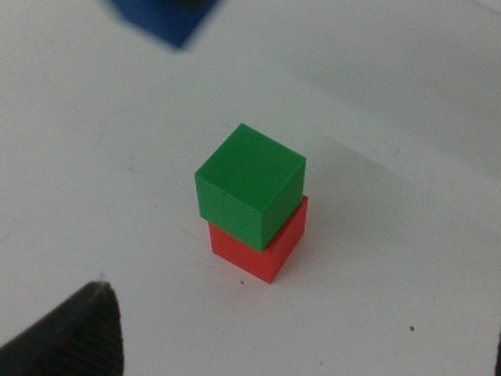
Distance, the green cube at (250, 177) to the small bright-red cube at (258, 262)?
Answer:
~3.2 in.
